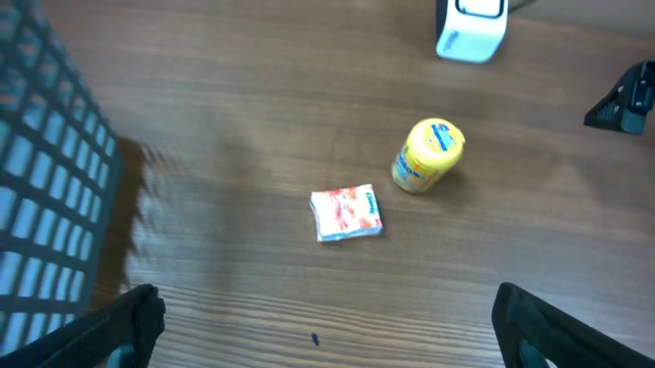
* **the yellow container actual length:** 95 millimetres
* **camera-to-yellow container distance:** 339 millimetres
* **the yellow container_width:** 53 millimetres
